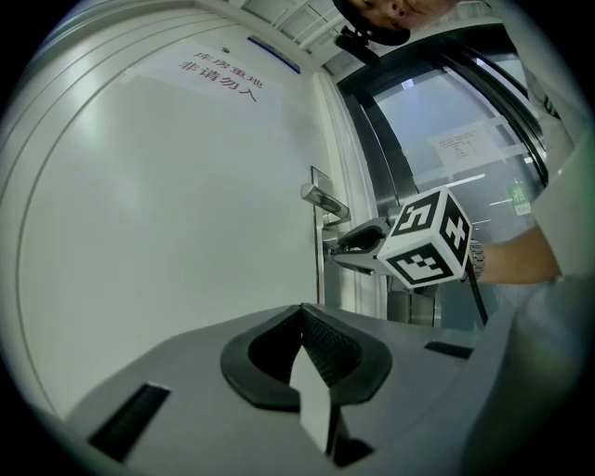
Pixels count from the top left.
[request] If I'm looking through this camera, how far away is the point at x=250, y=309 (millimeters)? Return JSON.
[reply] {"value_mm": 162}
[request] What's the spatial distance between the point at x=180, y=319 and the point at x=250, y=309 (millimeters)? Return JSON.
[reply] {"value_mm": 82}
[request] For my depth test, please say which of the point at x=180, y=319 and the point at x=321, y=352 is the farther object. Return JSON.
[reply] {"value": "point at x=180, y=319"}
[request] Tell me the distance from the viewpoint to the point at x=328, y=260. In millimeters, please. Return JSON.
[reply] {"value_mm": 276}
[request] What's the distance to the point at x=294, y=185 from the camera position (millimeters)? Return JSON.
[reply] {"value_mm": 256}
